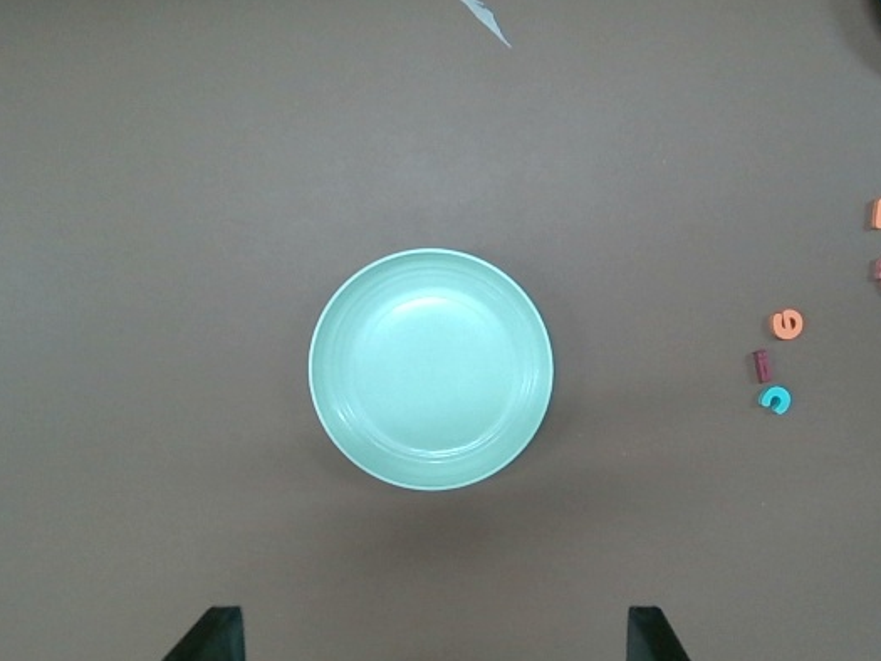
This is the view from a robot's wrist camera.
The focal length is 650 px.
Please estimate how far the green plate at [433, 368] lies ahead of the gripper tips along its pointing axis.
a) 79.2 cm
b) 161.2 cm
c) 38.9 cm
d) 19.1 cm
c
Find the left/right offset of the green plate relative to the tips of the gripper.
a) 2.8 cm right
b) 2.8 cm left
b
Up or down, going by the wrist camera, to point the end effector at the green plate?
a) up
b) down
a
